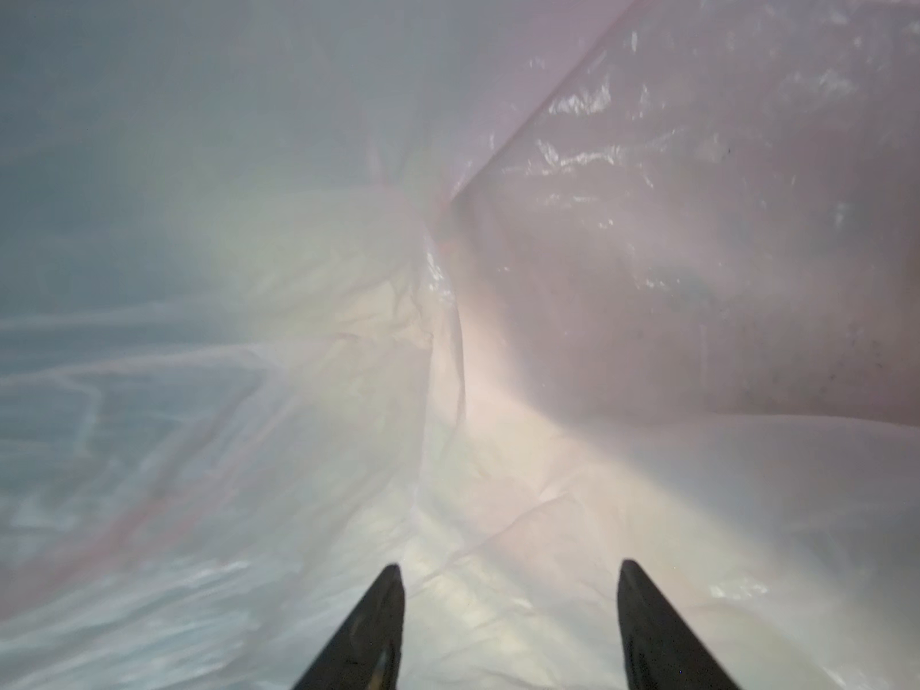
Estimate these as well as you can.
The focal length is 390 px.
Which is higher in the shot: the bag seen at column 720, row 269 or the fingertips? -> the bag seen at column 720, row 269
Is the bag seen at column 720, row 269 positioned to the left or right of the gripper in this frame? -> right
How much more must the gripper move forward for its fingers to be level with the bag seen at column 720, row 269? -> 123 millimetres
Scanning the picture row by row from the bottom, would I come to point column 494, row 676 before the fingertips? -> yes
